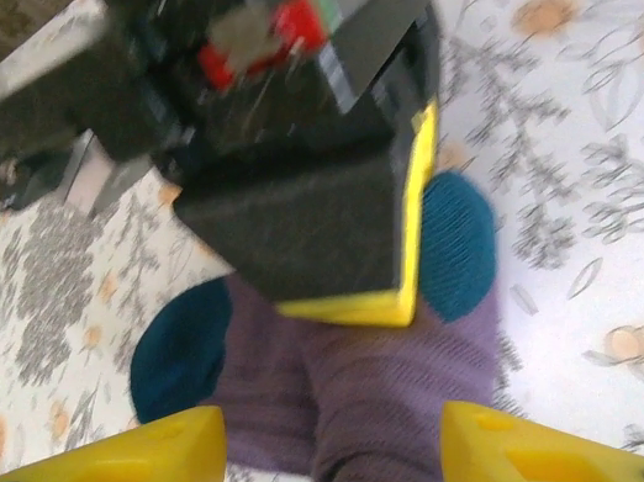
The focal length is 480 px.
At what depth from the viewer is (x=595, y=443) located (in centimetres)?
7.1

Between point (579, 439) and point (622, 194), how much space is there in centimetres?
10.3

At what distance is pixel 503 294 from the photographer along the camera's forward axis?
15.6cm

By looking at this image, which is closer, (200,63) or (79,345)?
(200,63)

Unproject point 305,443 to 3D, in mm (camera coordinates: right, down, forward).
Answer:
(-6, 67, 156)

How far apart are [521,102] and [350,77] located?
13.6cm

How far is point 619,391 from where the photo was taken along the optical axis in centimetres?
12.9

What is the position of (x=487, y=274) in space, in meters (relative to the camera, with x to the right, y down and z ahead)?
(0.047, 0.010, 0.137)

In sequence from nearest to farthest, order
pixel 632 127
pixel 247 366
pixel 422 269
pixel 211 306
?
1. pixel 422 269
2. pixel 632 127
3. pixel 247 366
4. pixel 211 306

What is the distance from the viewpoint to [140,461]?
71mm

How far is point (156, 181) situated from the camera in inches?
11.36

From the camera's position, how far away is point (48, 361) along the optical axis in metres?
0.279

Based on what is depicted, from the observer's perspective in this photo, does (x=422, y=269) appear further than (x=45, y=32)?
No

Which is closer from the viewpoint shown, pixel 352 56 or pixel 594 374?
pixel 352 56

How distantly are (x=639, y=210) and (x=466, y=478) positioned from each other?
4.34 inches

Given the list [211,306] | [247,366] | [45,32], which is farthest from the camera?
[45,32]

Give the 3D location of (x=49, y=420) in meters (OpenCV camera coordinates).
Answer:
(-0.148, 0.098, 0.257)

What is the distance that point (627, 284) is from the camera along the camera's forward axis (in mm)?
138

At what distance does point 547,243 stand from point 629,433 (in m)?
0.059

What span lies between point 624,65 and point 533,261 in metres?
0.075

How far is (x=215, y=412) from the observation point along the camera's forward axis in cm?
8.9

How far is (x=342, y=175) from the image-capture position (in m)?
0.093

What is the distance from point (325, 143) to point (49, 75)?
1.92 inches
